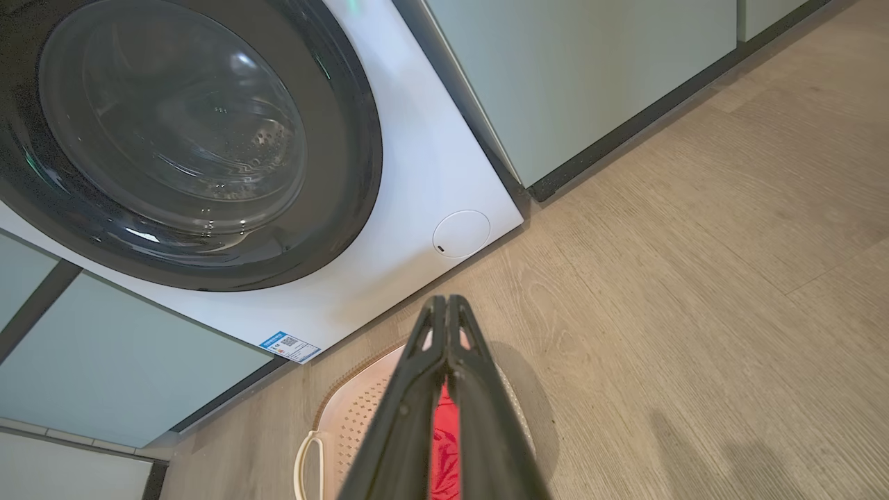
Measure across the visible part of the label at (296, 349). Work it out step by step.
Physical size ~ 10.7 cm
Edge pixels: (268, 338), (312, 356)
Apparent size = sqrt((312 - 268)**2 + (356 - 338)**2) = 48 px
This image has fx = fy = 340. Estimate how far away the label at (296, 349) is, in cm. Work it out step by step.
Depth = focal length * physical size / apparent size = 340 * 10.7 / 48 = 75.8 cm
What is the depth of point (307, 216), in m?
0.525
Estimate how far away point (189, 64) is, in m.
0.389
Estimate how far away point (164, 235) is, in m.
0.508
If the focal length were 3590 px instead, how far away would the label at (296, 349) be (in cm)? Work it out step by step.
Depth = focal length * physical size / apparent size = 3590 * 10.7 / 48 = 800.3 cm
